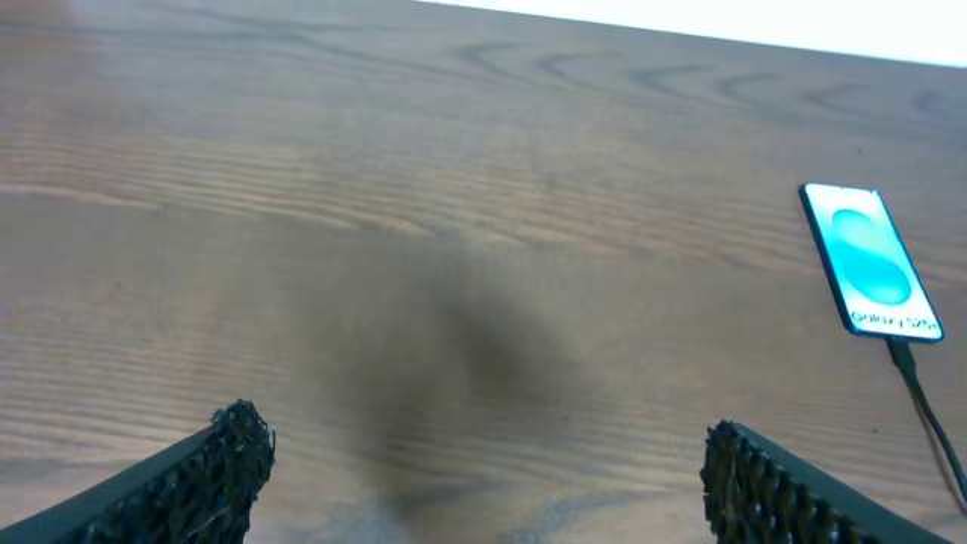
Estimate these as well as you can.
Query: Please report the left/right offset of the phone at (884,304) from the gripper.
Result: Right: 32.2 cm
Query: Estimate depth: the phone at (884,304).
Result: 39.3 cm
